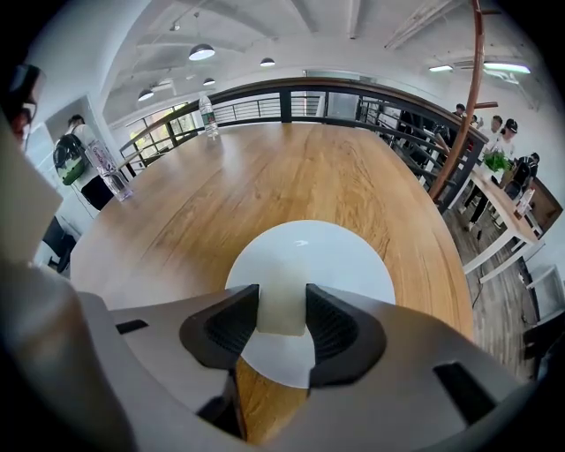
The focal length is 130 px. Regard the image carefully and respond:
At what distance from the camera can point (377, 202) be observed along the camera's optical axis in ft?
0.58

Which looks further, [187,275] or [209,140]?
[209,140]

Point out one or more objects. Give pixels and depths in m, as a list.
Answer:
- round white plate [340,256]: 0.116 m

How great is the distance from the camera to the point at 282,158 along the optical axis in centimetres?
28.6

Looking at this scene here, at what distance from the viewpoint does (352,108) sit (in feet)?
12.45

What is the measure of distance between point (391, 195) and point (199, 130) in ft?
4.54

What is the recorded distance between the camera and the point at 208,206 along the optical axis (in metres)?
0.20

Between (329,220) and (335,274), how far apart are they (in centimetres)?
7.2

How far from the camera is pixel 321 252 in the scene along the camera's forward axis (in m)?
0.12

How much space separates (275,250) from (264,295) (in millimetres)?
40

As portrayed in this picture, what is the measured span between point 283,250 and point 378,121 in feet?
12.27

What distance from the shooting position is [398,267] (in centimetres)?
11.4

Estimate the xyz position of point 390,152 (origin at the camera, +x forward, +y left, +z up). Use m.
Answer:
(0.315, -0.322, 0.211)

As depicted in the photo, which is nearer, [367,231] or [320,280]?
[320,280]

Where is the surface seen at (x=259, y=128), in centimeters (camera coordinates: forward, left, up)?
(52.8, 11.3, 42.3)

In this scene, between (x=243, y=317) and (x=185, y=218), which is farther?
(x=185, y=218)

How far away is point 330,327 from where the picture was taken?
0.204ft

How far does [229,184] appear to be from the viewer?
232 mm
